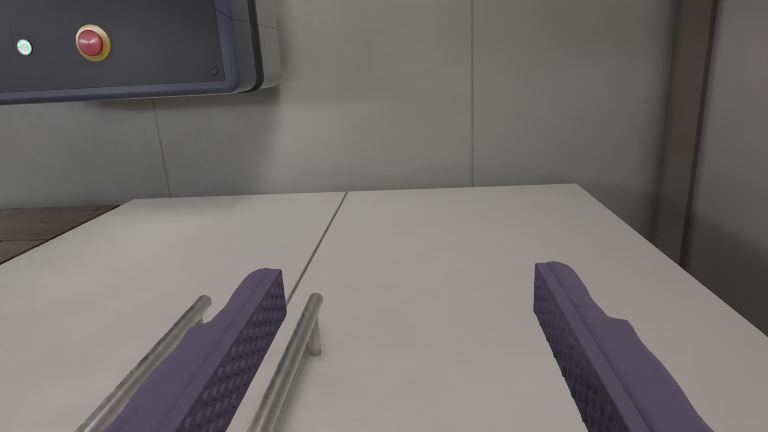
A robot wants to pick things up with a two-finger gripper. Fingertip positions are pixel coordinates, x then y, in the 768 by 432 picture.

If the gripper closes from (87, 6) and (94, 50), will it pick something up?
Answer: No

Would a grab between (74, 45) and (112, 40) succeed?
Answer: Yes

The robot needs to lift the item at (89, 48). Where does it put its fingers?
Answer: [[90, 20], [96, 64]]

